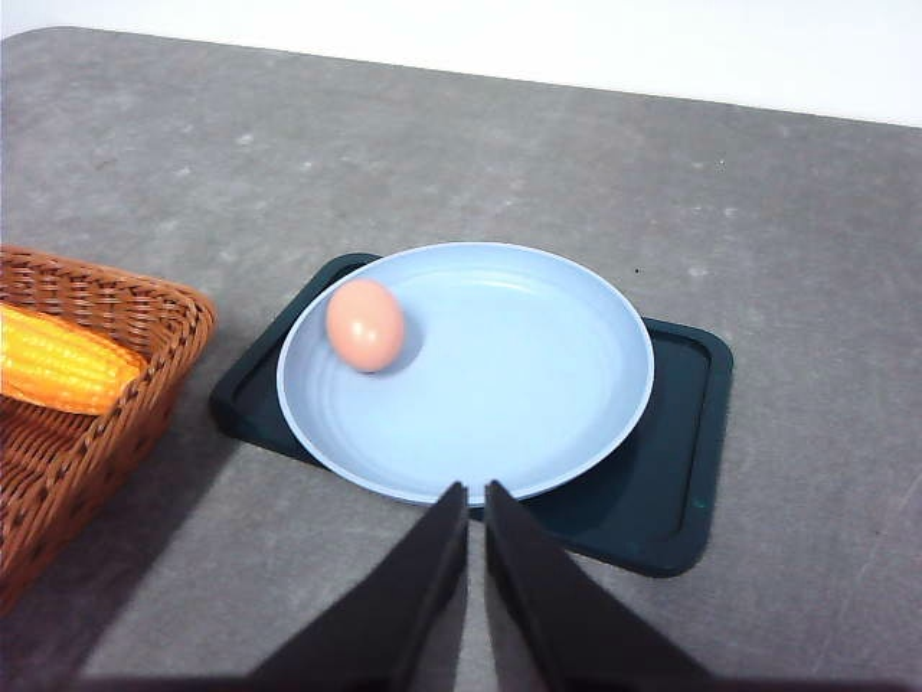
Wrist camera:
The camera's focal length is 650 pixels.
### Planning a pinch grasp: is the egg narrower than the 61 mm finger gap? Answer yes or no.
yes

### Depth estimate for the black tray, please. Reply in plain English.
The black tray is at a depth of 310 mm.

### Estimate depth: the brown wicker basket. Reply in plain English.
The distance from the camera to the brown wicker basket is 266 mm.

### If you measured straight from the egg at [363, 310] to the light-blue plate at [520, 378] with a ruler, what would you get? Reply in plain English.
In the real scene, the egg at [363, 310] and the light-blue plate at [520, 378] are separated by 95 mm, point to point.

